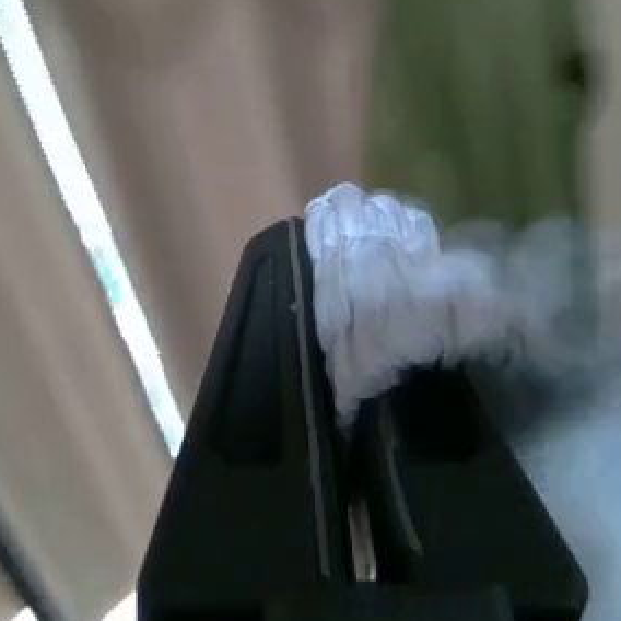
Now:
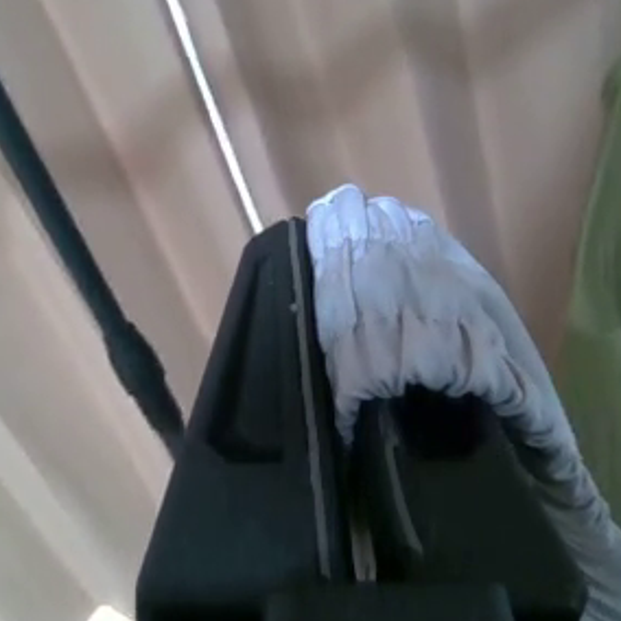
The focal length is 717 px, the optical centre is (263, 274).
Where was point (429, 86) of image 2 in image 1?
[269, 27]
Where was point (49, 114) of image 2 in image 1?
out of view
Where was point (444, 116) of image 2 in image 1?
[287, 65]
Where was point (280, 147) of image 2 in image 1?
[100, 86]
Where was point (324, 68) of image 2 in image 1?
out of view
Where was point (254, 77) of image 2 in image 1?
out of view
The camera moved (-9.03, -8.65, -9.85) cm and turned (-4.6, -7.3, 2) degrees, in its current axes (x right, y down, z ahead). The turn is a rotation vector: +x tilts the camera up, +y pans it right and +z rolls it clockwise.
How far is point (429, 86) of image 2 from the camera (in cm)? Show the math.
Match in image 1: (269, 27)
Lens distortion: small
With the camera's turn undone = (269, 27) rotated by (4.6, 7.3, -2) degrees = (353, -44)
Parallax in y = -44 - 86 = -130 px
Pixels from centre = -44 - 274 = -318 px
Depth = (focal length * move down - pixels from centre * move ahead) / parallax = (717 * (-8.65) - (-318) * (-9.85)) / (-130) = (-6202.05 - 3132.3) / (-130) = -9334.35 / (-130) = 71.8 cm
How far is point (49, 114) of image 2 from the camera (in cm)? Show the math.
Match in image 1: out of view, so can't triangulate
Depth by eye: about 70.3 cm
